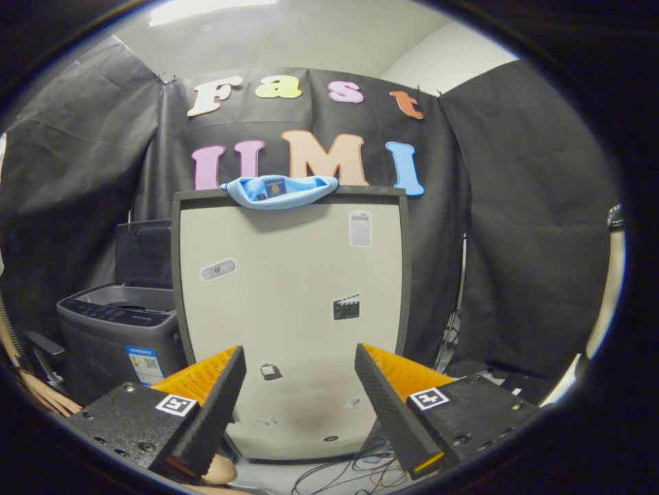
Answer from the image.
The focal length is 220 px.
Q1. Tell me how long the light blue garment is, end to end. A rough figure will do.
A1. 15 cm

